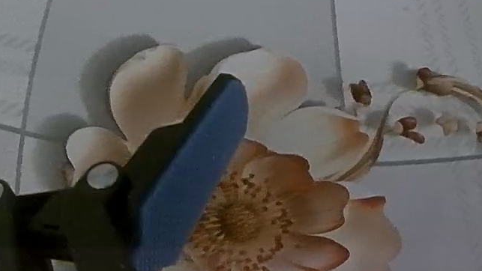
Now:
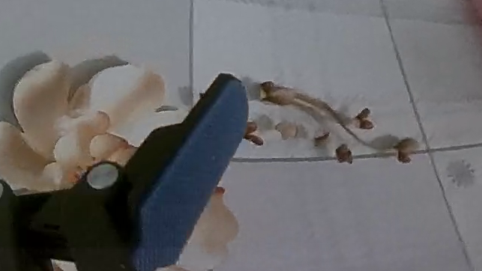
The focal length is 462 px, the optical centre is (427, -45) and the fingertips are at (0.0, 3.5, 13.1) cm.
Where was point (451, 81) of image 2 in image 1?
out of view
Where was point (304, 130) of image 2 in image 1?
[466, 124]
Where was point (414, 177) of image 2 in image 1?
out of view
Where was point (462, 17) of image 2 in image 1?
out of view
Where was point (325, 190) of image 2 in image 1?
out of view
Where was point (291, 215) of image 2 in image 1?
[456, 222]
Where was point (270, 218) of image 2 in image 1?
[434, 229]
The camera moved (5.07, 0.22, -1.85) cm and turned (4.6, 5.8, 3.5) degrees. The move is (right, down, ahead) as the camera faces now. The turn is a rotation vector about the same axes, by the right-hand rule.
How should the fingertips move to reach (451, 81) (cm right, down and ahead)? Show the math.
Match in image 1: out of view, so can't triangulate
Estimated depth ≈ 22.8 cm
Right of the camera ≈ 1.2 cm
Down from the camera ≈ 6.5 cm
From the fingertips = (right, down, depth) - fingertips = (1.2, 6.5, 22.8) - (0.0, 3.5, 13.1) = (1.2, 3.0, 9.7) cm
Is that point where the fingertips would close? no
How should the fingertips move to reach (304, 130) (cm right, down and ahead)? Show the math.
Match in image 1: (466, 124)
Lens distortion: too large to triangulate
Estimated depth ≈ 17.0 cm
Right of the camera ≈ -4.9 cm
Down from the camera ≈ 7.0 cm
From the fingertips = (right, down, depth) - fingertips = (-4.9, 7.0, 17.0) - (0.0, 3.5, 13.1) = (-4.9, 3.5, 3.9) cm
Is that point where the fingertips would close? no
